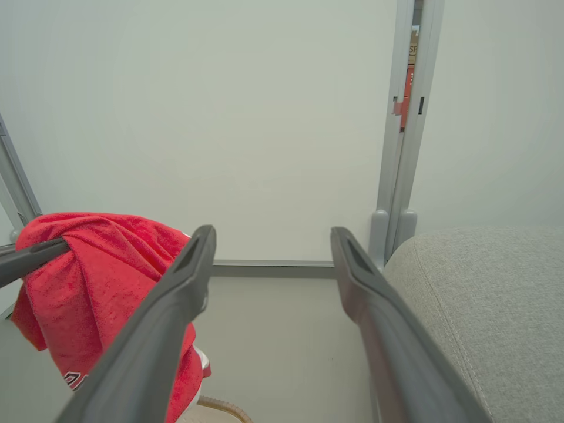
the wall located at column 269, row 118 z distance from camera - 644 mm
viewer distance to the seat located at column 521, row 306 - 287 mm
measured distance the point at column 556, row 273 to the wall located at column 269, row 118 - 536 mm
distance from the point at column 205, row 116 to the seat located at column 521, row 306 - 626 mm
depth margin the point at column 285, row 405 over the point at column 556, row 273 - 219 mm
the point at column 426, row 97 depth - 607 mm
